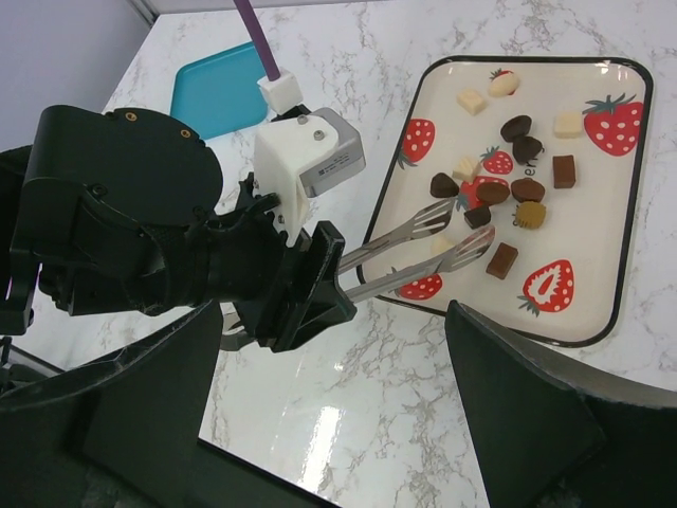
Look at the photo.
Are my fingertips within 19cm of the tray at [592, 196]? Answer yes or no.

No.

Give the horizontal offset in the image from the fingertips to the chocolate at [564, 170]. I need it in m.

Right by 0.253m.

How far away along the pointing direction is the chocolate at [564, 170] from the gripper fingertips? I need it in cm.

27.8cm.

